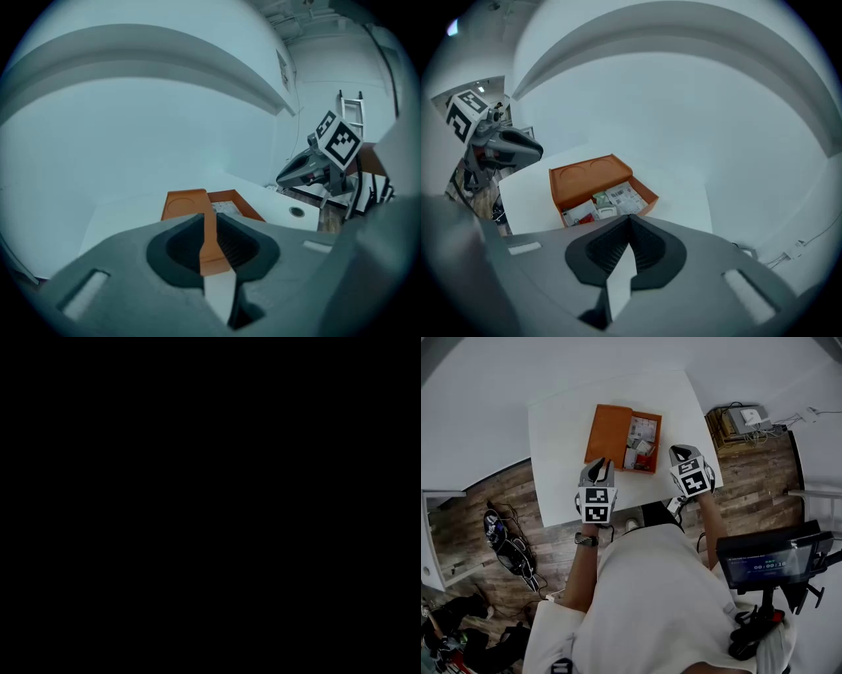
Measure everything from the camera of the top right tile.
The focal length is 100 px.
**Estimate depth: the open drawer located at 611,202.**
27.2 cm

**Find the distance between point 633,117 and the camera.**
49.0 cm

**Point 691,199 — depth?**
34.2 cm

**Is it the case that point 675,126 lies farther from the camera than point 625,152? Yes or no?**
no

